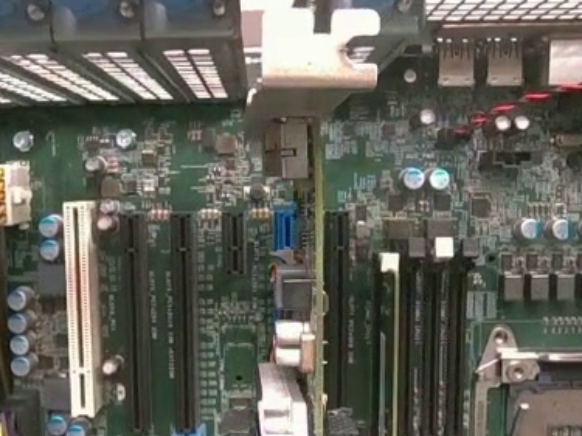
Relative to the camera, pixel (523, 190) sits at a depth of 0.250 metres.
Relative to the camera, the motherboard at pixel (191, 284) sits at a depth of 0.239 metres.
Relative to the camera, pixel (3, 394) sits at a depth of 0.241 metres.
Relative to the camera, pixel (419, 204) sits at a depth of 0.248 metres.
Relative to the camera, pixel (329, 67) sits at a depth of 0.119 metres.
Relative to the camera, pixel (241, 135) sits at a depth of 0.245 metres.
